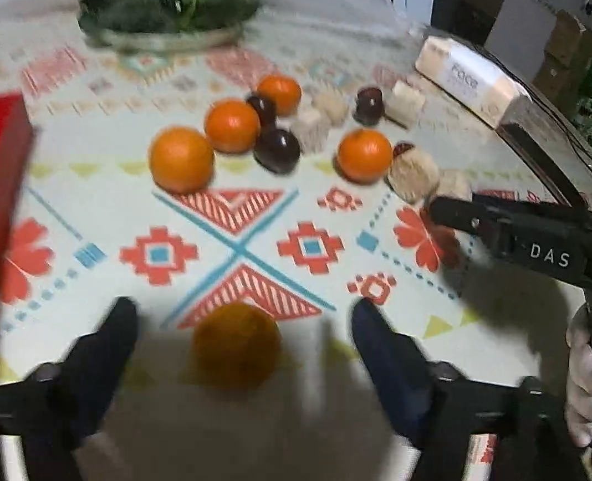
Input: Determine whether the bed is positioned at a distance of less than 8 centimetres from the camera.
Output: bed not found
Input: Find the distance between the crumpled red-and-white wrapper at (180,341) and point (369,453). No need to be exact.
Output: crumpled red-and-white wrapper not visible
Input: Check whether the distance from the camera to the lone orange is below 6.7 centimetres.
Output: no
